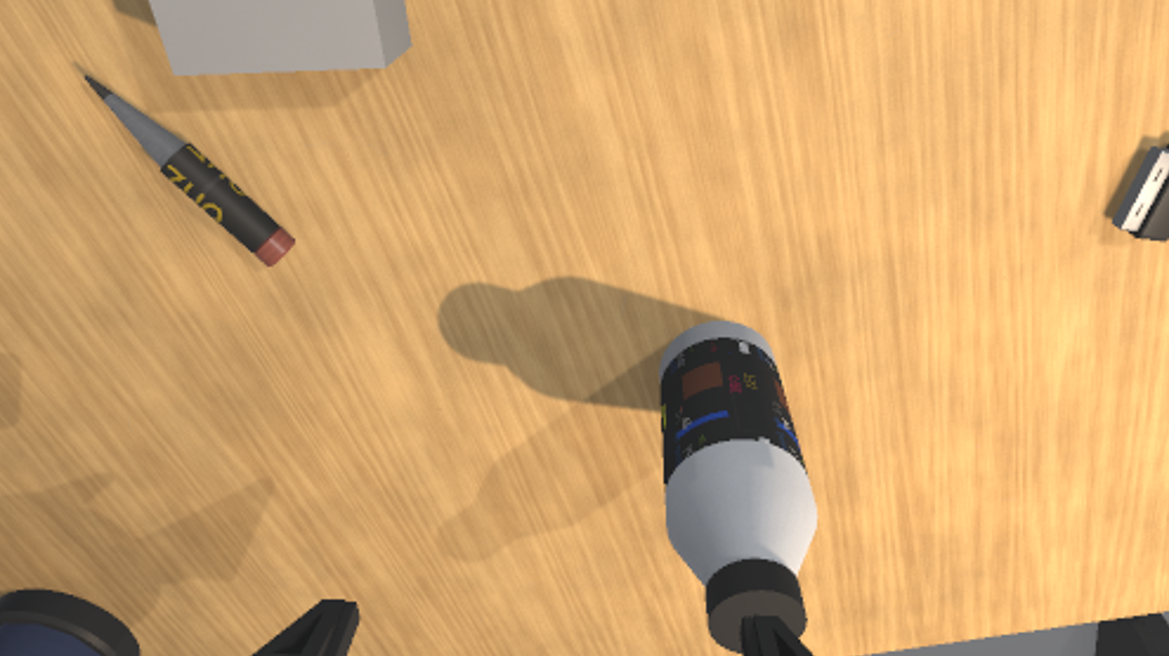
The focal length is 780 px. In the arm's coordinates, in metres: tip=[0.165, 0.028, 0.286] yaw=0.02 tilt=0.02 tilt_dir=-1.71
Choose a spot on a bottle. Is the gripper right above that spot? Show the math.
Bottle: at (735, 477)
Going straight down, the gripper lands at: (598, 180)
Offset right in the image ≈ 0.050 m
Offset up in the image ≈ -0.063 m
Image right, in the arm's axes = (cos(yaw), sin(yaw)) = (cos(0.02), sin(0.02)) = (1.000, 0.020)
Image up, in the arm's axes = (-sin(yaw), cos(yaw)) = (-0.020, 1.000)
Move = offset right × image right + offset up × image up = 0.050 × (1.000, 0.020) + (-0.063) × (-0.020, 1.000) = (0.051, -0.062) m
Goal = tip + move = (0.165, 0.028) + (0.051, -0.062) = (0.216, -0.034) m
Length of the move = √(0.051² + (-0.062)²) = 0.080 m
Lined up (within 0.02 m)? 0.080 ≥ 0.02, so no
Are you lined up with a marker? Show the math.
Marker: at (201, 182)
Going straight down, the gripper lands at: (598, 180)
Offset right in the image ≈ -0.152 m
Offset up in the image ≈ 0.001 m
Image right, in the arm's axes = (cos(yaw), sin(yaw)) = (cos(0.02), sin(0.02)) = (1.000, 0.020)
Image up, in the arm's axes = (-sin(yaw), cos(yaw)) = (-0.020, 1.000)
Move = offset right × image right + offset up × image up = -0.152 × (1.000, 0.020) + 0.001 × (-0.020, 1.000) = (-0.152, -0.002) m
Goal = tip + move = (0.165, 0.028) + (-0.152, -0.002) = (0.013, 0.026) m
Length of the move = √((-0.152)² + (-0.002)²) = 0.152 m
Lined up (within 0.02 m)? 0.152 ≥ 0.02, so no
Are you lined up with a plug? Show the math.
Plug: at (1167, 192)
Going straight down, the gripper lands at: (598, 180)
Offset right in the image ≈ 0.210 m
Offset up in the image ≈ 0.005 m
Image right, in the arm's axes = (cos(yaw), sin(yaw)) = (cos(0.02), sin(0.02)) = (1.000, 0.020)
Image up, in the arm's axes = (-sin(yaw), cos(yaw)) = (-0.020, 1.000)
Move = offset right × image right + offset up × image up = 0.210 × (1.000, 0.020) + 0.005 × (-0.020, 1.000) = (0.210, 0.009) m
Goal = tip + move = (0.165, 0.028) + (0.210, 0.009) = (0.375, 0.037) m
Length of the move = √(0.210² + 0.009²) = 0.210 m
Lined up (within 0.02 m)? 0.210 ≥ 0.02, so no
